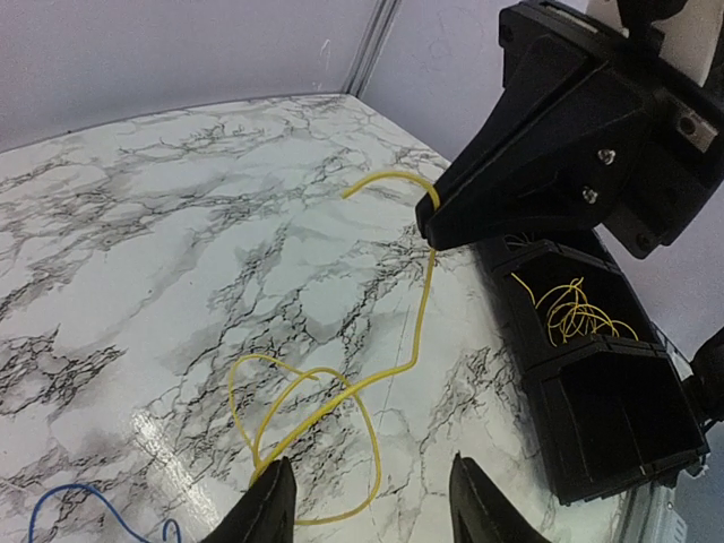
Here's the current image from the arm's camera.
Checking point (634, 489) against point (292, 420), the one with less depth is point (292, 420).
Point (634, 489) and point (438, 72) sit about 690 mm from each other.
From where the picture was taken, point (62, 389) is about 184 mm away.
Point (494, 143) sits 103 mm from the camera.
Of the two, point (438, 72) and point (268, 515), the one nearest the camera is point (268, 515).
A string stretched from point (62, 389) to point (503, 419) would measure 333 mm.
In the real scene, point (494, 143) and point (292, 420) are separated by 208 mm, point to point.
